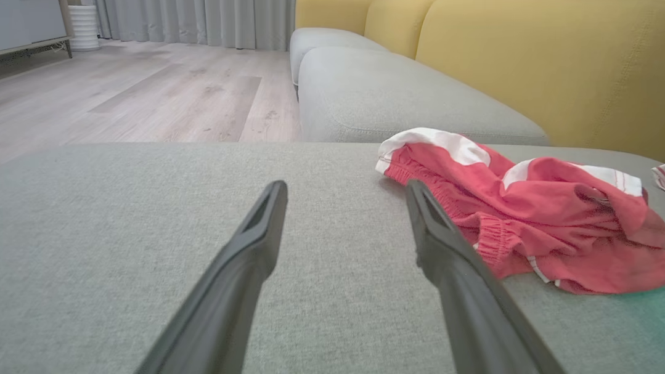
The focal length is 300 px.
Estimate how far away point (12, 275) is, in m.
0.19
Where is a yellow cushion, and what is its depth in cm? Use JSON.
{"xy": [598, 58], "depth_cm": 64.8}
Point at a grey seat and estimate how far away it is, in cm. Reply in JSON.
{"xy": [373, 94], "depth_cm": 73.0}
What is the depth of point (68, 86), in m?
1.64
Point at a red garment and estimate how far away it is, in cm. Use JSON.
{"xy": [556, 219], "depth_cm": 21.4}
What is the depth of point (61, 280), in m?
0.19
